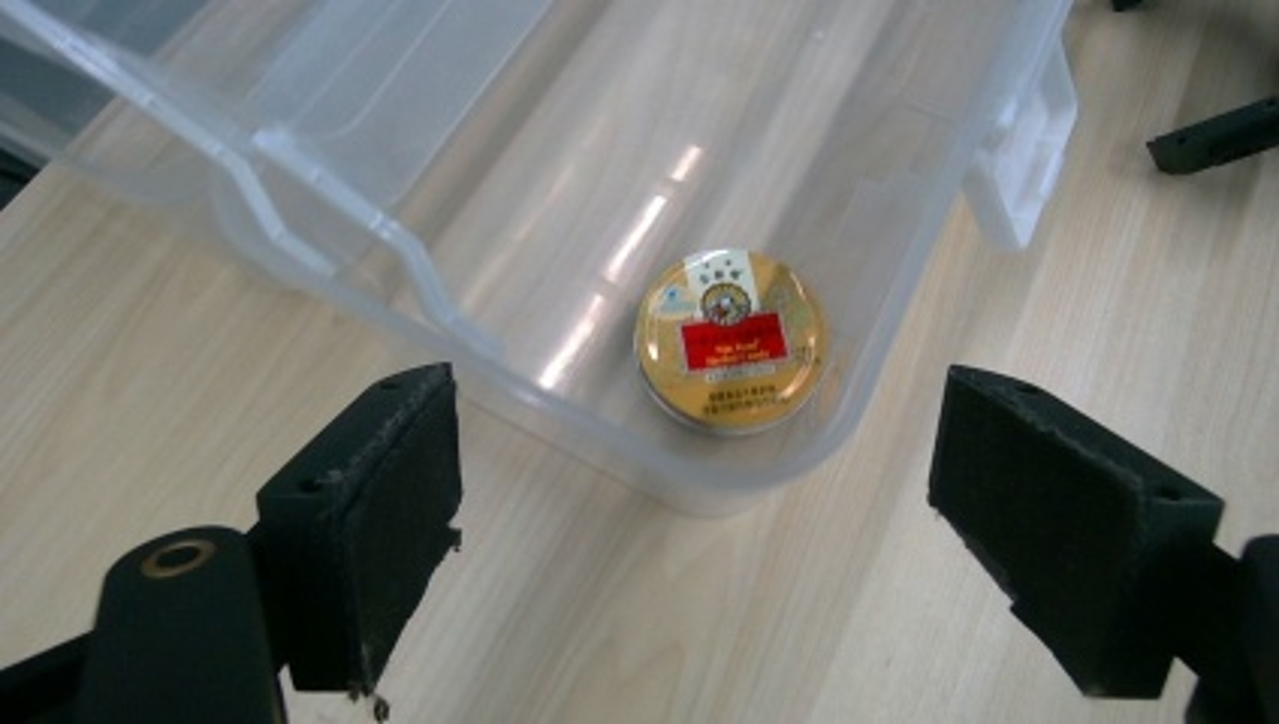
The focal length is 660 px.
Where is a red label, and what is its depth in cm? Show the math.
Position in the image: (731, 342)
Edge pixels: (685, 348), (783, 336)
Span in pixels = √((783 − 685)² + (348 − 336)²) = 99 px
Actual span ≈ 3.6 cm
Distance = focal length × actual span / span in pixels = 660 × 3.6 / 99 = 24.0 cm
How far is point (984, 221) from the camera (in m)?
0.219
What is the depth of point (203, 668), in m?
0.049
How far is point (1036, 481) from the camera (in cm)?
7.9
